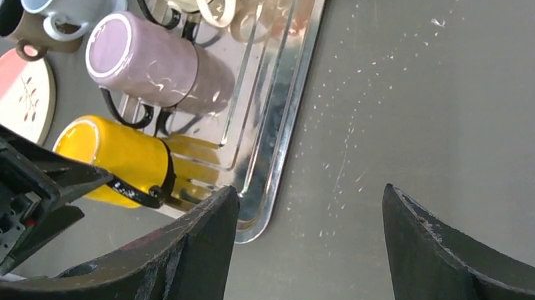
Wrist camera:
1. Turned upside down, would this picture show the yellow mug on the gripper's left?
no
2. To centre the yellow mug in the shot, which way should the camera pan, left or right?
left
